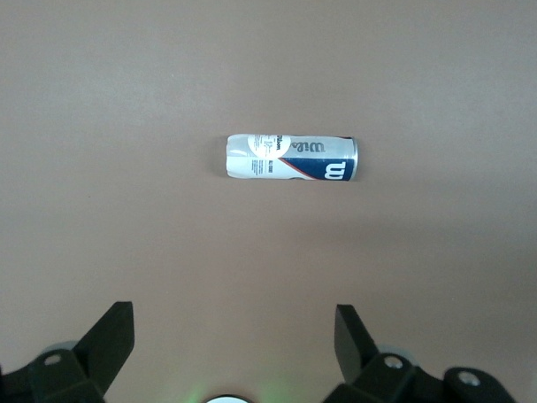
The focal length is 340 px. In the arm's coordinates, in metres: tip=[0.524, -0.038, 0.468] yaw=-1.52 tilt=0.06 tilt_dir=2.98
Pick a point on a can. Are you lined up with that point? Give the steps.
Can: pixel (291, 158)
Going straight down, the gripper lands at: (254, 191)
Gap right in the image ≈ 0.062 m
Gap up in the image ≈ 0.063 m
Image right, in the arm's axes = (cos(yaw), sin(yaw)) = (cos(-1.52), sin(-1.52)) = (0.051, -0.999)
Image up, in the arm's axes = (-sin(yaw), cos(yaw)) = (0.999, 0.051)
Move = gap right × image right + gap up × image up = 0.062 × (0.051, -0.999) + 0.063 × (0.999, 0.051) = (0.066, -0.059) m
Goal = tip + move = (0.524, -0.038) + (0.066, -0.059) = (0.590, -0.097) m
Distance to move = √(0.066² + (-0.059)²) = 0.089 m
Lined up (within 0.02 m)? 0.089 ≥ 0.02, so no
